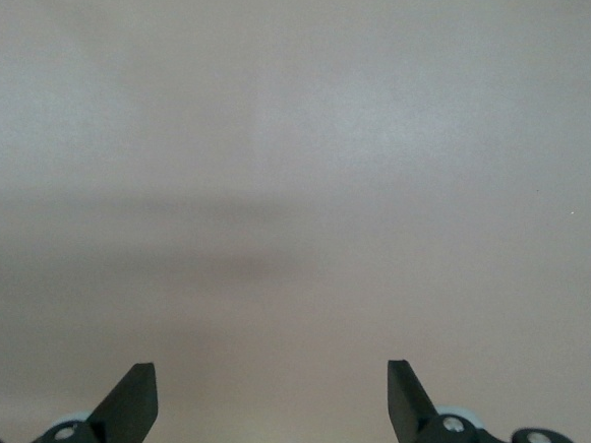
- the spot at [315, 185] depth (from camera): 24.4 in
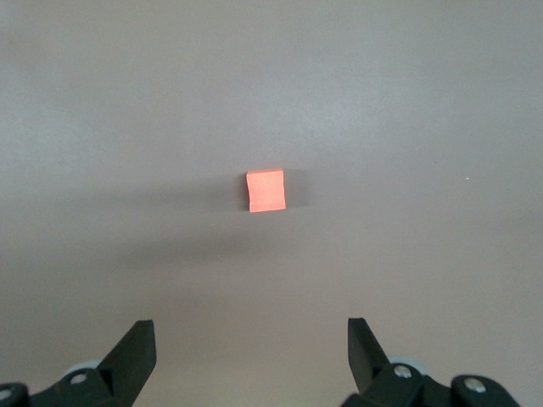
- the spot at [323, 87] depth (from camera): 21.8 in
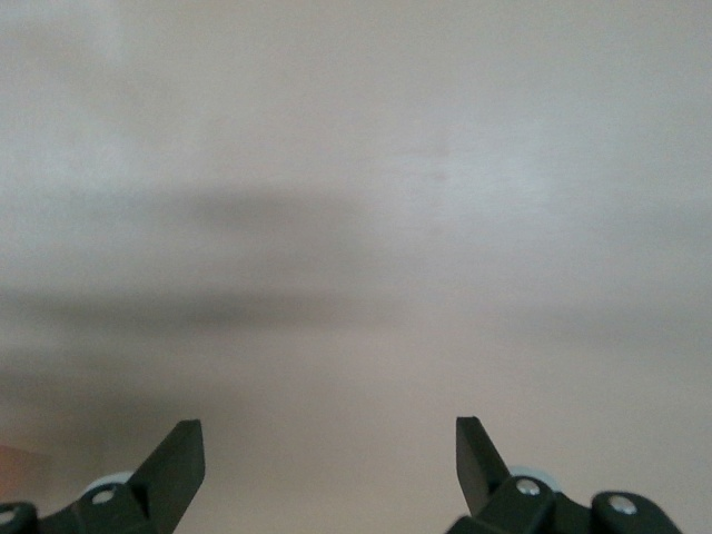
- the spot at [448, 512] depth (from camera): 17.0 in
